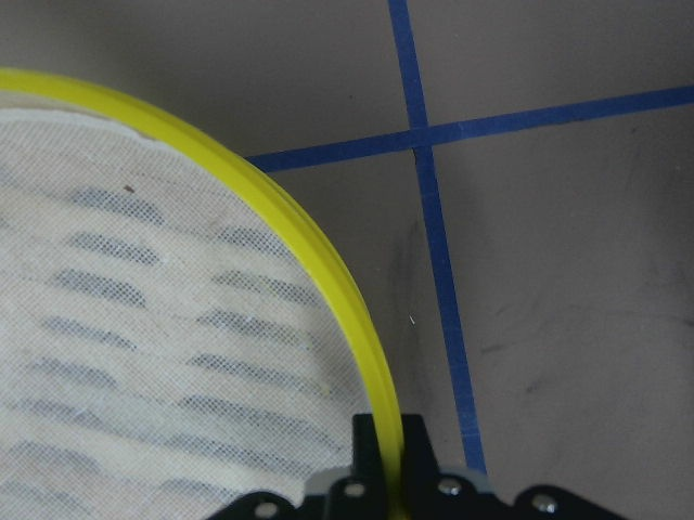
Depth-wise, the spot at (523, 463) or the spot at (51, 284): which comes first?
The spot at (51, 284)

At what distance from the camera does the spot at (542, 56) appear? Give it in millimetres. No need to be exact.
272 mm

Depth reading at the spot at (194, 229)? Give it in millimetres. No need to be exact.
158 mm

